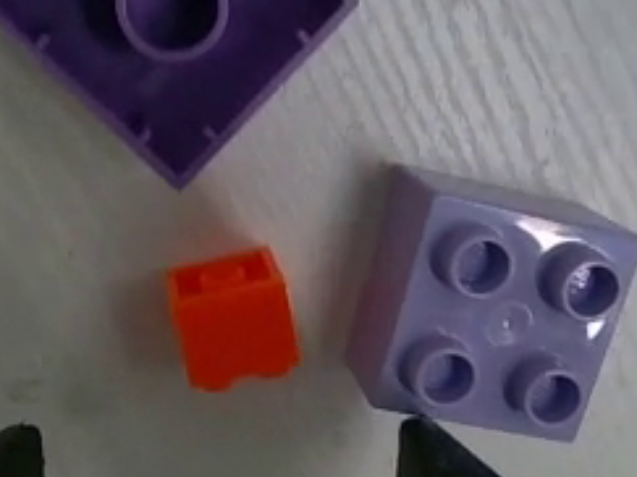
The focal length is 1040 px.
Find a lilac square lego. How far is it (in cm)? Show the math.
Position in the image: (494, 297)
Edges: (368, 281), (611, 335)
Span in the image = √((611 − 368)² + (335 − 281)²) = 249 px
Physical span ≈ 3.5 cm
Distance from the camera = focal length × physical span ÷ span in the image = 1040 × 3.5 ÷ 249 = 14.6 cm
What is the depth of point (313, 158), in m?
0.151
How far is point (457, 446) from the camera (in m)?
0.129
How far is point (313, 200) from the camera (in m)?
0.153
